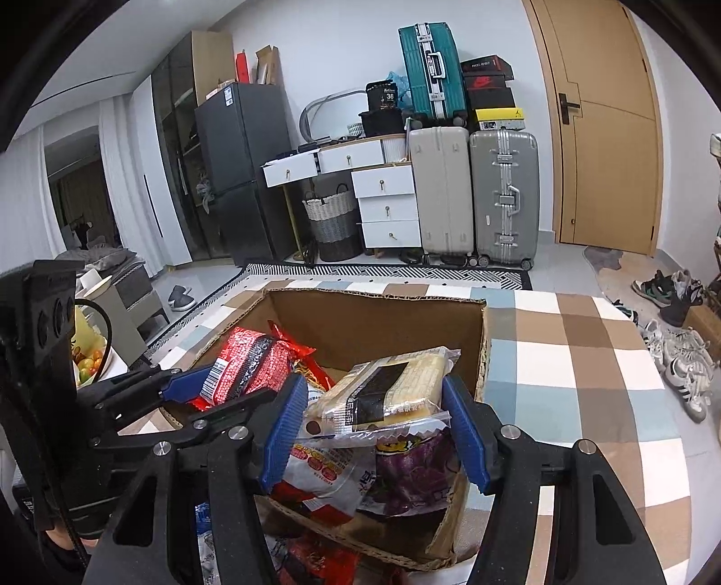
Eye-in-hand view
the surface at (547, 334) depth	28 cm
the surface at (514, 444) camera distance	7 cm
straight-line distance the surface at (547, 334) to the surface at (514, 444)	27 cm
